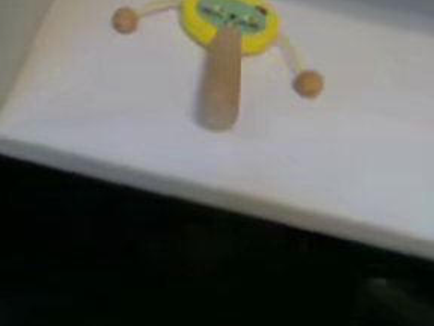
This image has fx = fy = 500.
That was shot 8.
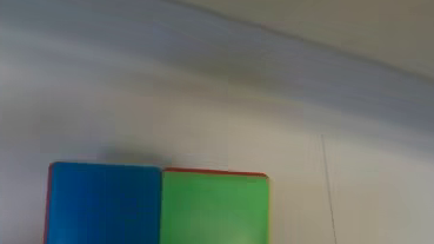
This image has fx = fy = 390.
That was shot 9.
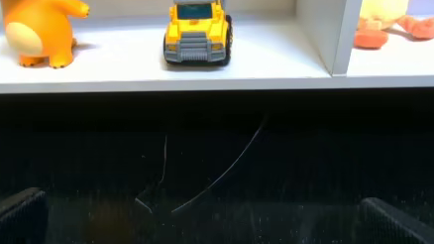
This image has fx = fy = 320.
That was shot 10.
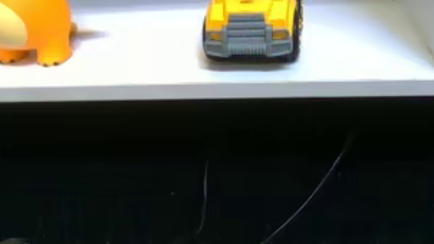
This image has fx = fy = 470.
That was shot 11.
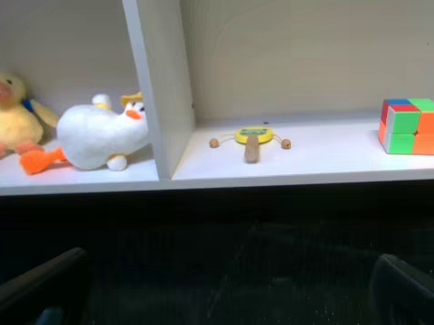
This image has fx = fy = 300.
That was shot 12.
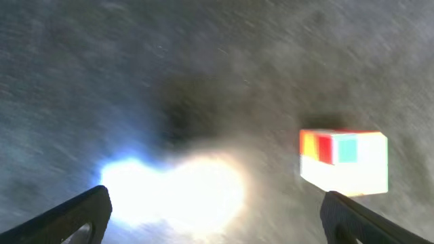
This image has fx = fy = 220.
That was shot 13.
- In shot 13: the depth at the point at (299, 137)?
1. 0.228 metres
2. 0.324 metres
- 1.
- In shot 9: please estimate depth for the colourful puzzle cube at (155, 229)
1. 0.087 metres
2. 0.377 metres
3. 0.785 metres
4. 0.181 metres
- 1.
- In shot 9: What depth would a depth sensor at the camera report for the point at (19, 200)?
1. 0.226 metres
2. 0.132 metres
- 2.
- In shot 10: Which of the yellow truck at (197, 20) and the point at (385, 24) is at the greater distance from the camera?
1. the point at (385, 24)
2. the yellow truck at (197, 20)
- 1.
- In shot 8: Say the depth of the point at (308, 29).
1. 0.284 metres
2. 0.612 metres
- 1.
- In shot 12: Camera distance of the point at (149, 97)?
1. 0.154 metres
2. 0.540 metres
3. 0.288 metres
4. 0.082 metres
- 3.
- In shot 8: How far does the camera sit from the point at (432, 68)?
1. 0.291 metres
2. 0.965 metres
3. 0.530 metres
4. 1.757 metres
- 1.
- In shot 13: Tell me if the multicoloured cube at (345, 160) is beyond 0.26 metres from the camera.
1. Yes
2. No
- 2.
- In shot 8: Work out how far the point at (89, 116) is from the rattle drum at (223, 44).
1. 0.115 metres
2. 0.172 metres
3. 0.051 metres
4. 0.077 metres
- 4.
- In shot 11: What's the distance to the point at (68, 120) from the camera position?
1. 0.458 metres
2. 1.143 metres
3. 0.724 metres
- 1.
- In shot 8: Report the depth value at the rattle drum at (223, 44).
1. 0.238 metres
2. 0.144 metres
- 1.
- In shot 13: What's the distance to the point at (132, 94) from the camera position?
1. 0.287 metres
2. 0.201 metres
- 2.
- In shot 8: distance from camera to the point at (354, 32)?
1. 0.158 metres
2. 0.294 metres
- 2.
